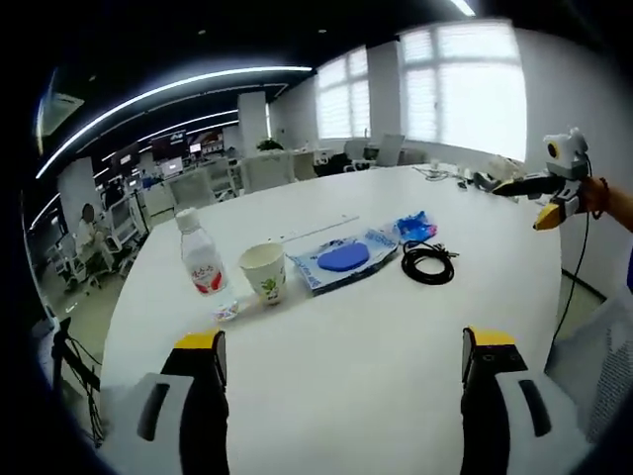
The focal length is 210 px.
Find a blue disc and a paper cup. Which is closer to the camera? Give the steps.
Blue disc: pixel (350, 256), depth: about 40.9 cm
Paper cup: pixel (271, 277), depth: about 29.3 cm
Compare the depths: 29.3 < 40.9
Answer: paper cup
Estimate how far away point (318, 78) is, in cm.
353.5
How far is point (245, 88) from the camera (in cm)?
388.6
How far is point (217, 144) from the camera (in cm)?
505.5
